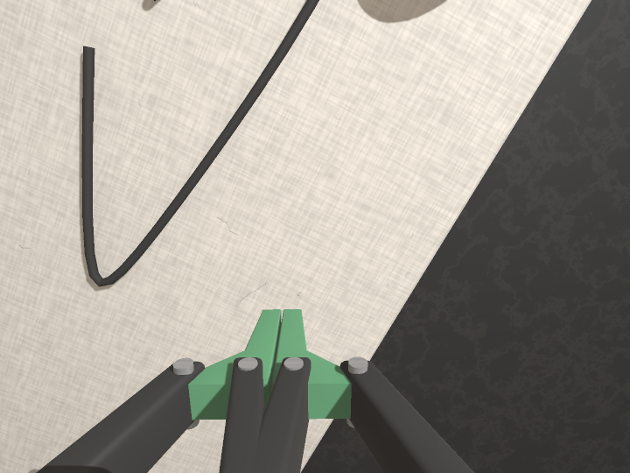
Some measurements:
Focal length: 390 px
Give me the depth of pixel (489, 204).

1.17 metres.

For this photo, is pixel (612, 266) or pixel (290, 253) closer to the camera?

Pixel (290, 253).

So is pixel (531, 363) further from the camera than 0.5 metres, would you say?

Yes.

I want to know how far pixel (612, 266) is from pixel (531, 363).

0.40 metres.

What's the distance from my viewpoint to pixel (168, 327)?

0.26 metres.

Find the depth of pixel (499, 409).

1.37 metres.

